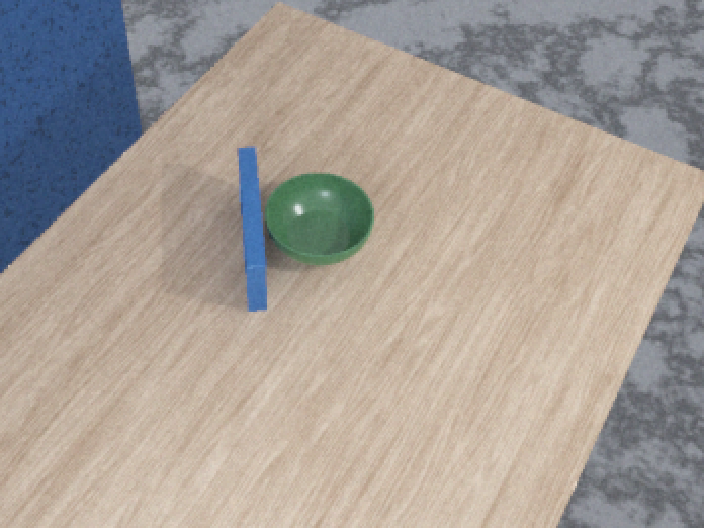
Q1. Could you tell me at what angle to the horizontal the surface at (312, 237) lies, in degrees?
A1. 0

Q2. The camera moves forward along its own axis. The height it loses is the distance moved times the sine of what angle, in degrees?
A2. 53

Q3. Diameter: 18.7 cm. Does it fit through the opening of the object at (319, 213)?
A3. no

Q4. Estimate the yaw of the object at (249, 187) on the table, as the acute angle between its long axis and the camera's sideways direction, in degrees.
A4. 83

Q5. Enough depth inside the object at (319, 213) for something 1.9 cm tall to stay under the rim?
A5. yes

